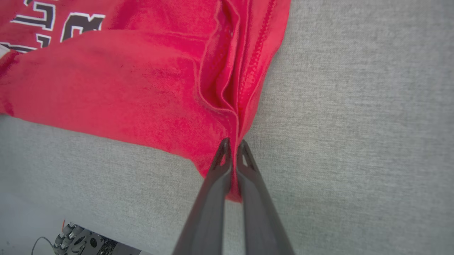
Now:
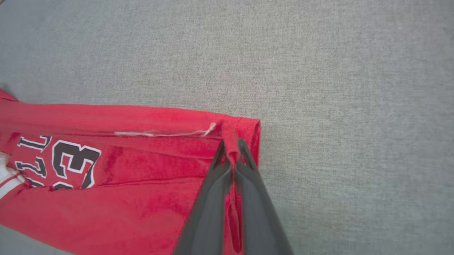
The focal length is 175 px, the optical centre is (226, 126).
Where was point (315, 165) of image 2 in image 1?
[355, 98]
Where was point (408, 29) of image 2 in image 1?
out of view
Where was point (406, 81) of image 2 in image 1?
out of view
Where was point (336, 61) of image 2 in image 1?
out of view
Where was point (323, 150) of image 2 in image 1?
[366, 80]
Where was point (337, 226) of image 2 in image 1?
[376, 170]
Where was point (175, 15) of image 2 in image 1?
out of view
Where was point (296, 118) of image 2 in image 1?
[333, 42]
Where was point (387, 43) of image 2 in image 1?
out of view
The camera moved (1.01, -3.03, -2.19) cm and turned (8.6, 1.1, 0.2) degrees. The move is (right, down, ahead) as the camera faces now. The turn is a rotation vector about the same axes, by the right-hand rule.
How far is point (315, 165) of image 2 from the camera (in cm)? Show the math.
Same point in image 1: (355, 98)
Lens distortion: small
With the camera's turn undone = (355, 98) rotated by (-8.6, -1.1, -0.2) degrees = (348, 124)
Shift in y = 124 - 165 = -41 px
Pixels from centre = 124 - 126 = -2 px
Depth = (focal length * move down - pixels from centre * move ahead) / shift = (175 * (-3.03) - (-2) * (-2.19)) / (-41) = (-530.25 - 4.38) / (-41) = -534.63 / (-41) = 13.0 cm
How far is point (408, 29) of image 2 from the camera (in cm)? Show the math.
Same point in image 1: out of view, so can't triangulate
Estimated depth: about 13.1 cm
